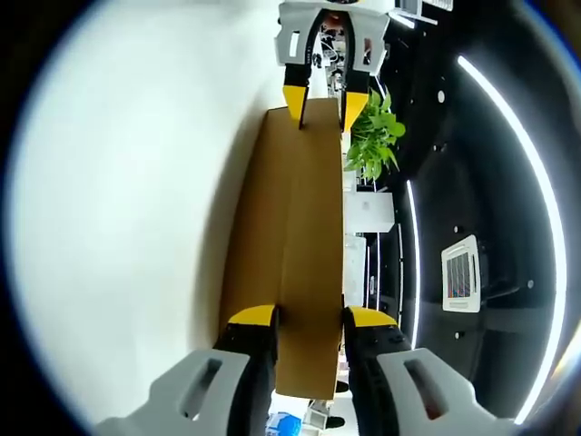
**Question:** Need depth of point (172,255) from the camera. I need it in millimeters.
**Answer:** Somewhere near 93 millimeters.

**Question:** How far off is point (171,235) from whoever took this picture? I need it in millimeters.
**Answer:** Roughly 93 millimeters from the viewpoint.

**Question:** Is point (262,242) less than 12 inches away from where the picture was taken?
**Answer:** yes

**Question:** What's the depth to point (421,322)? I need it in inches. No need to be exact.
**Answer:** 111 inches, roughly.

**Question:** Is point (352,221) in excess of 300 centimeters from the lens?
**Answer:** yes

